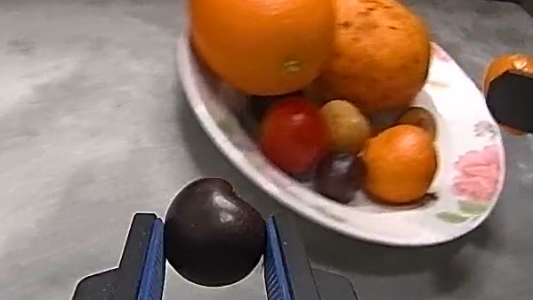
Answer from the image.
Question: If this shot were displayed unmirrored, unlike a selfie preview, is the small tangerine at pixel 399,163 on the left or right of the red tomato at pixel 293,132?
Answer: right

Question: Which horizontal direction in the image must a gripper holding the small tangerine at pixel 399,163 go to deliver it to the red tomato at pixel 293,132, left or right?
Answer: left

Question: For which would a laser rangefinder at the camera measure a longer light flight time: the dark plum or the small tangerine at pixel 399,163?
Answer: the small tangerine

